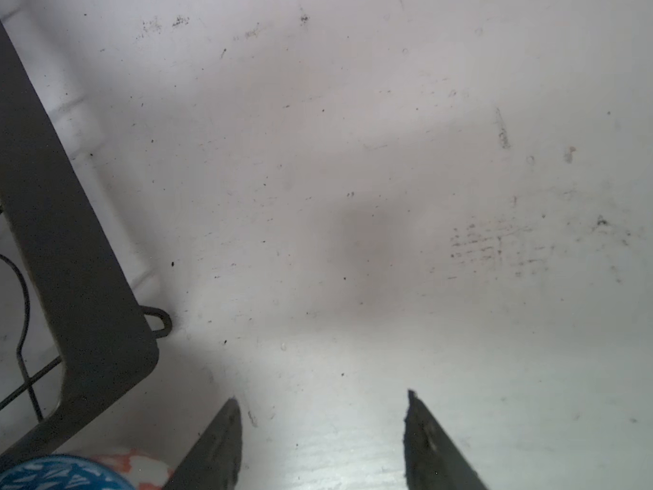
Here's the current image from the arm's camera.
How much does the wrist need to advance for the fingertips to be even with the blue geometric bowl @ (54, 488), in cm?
0.6 cm
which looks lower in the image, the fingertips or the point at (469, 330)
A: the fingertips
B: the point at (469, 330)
A
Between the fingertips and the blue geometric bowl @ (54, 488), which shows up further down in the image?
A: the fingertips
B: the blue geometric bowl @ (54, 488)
B
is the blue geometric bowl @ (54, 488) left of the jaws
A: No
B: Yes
B
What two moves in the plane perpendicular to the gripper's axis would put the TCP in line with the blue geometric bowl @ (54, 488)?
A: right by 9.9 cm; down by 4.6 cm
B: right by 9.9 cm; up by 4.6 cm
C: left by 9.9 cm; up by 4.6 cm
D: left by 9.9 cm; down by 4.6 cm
D
